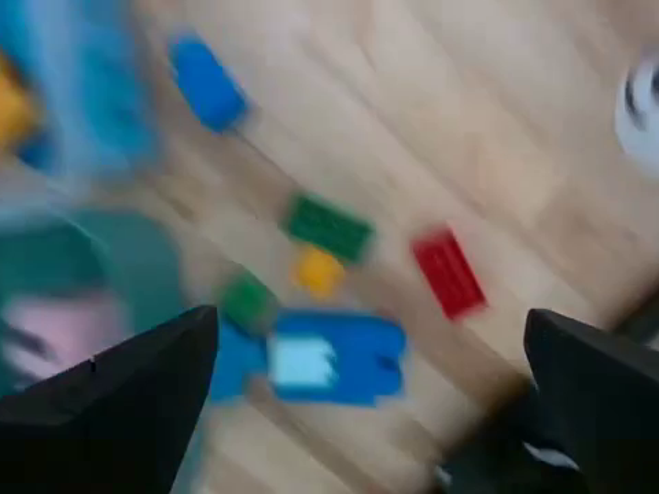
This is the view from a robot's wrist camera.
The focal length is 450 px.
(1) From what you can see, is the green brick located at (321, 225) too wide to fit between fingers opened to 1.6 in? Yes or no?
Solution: No
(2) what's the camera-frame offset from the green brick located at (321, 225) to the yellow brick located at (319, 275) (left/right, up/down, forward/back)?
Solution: 0.1 in to the left, 1.4 in down, 0.5 in forward
